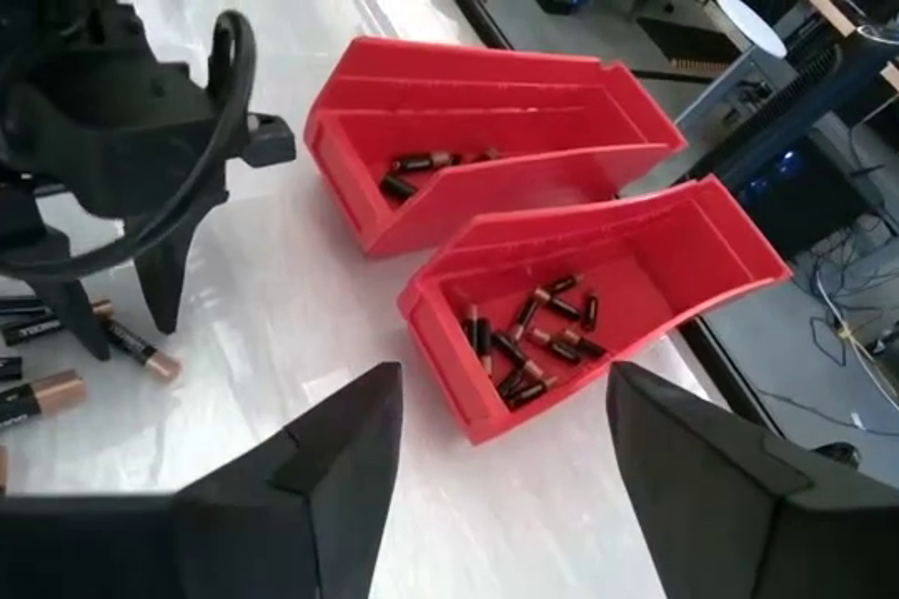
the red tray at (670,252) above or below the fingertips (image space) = Above
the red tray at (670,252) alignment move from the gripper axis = Right: 17.8 centimeters, down: 7.6 centimeters
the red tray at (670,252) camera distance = 47.9 centimeters
